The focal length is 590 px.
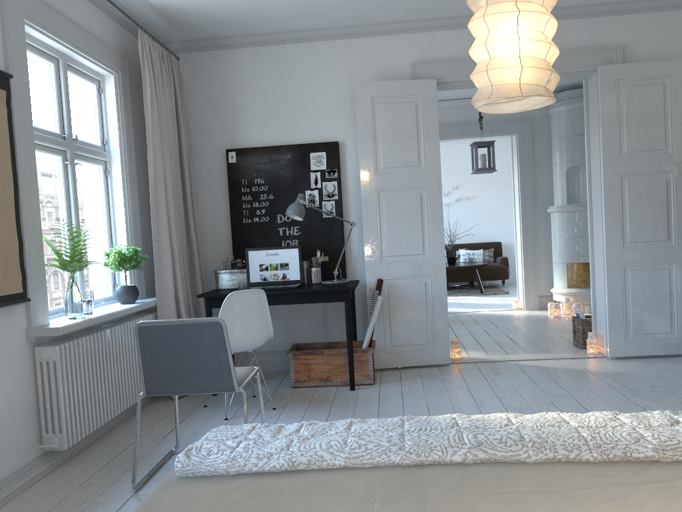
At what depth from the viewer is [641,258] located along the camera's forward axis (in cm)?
472

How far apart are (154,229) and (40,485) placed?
1864 millimetres

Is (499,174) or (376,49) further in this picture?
(499,174)

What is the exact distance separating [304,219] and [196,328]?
2406mm

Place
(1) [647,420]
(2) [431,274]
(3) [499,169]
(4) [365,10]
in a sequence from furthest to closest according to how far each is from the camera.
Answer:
1. (3) [499,169]
2. (2) [431,274]
3. (4) [365,10]
4. (1) [647,420]

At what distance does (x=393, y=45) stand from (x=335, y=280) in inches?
78.4

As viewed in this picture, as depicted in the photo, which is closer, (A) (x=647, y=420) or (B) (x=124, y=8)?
(A) (x=647, y=420)

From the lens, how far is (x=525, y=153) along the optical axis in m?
7.71

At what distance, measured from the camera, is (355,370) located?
14.5 feet

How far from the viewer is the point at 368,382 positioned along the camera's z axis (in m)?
4.42

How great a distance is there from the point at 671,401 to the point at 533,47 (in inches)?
100

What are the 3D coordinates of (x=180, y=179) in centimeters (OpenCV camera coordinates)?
(-127, -69, 467)

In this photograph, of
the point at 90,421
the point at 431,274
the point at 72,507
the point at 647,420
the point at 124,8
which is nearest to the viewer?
the point at 647,420

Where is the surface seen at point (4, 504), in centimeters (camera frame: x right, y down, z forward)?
(-153, 108, 268)

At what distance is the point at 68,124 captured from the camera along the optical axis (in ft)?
12.0

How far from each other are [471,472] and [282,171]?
3868 millimetres

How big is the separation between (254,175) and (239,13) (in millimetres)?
1251

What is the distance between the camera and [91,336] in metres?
3.37

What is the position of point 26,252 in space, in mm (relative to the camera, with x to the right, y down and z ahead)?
(-1597, -74, 2996)

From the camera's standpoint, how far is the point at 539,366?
15.4ft

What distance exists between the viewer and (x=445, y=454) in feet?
4.64

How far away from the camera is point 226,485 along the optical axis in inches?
56.1

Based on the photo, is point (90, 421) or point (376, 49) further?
point (376, 49)
